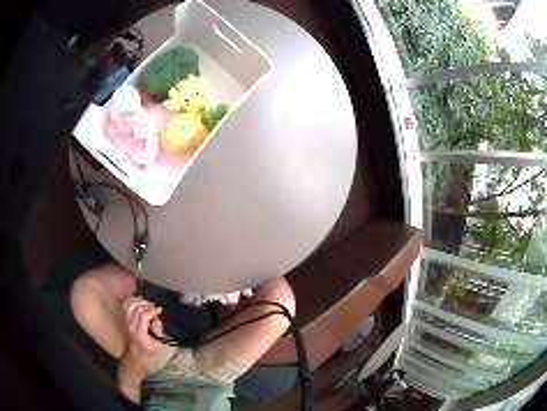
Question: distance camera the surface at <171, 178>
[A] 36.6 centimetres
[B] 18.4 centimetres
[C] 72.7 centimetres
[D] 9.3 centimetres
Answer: A

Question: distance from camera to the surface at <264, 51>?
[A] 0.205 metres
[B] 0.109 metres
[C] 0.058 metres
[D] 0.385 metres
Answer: D

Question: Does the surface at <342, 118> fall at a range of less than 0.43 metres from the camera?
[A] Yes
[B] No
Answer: B

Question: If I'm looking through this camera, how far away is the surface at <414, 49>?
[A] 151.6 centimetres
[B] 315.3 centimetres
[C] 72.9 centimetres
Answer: C

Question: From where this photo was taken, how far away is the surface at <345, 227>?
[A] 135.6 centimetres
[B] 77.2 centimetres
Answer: A

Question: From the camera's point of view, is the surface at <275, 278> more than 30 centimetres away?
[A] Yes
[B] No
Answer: A

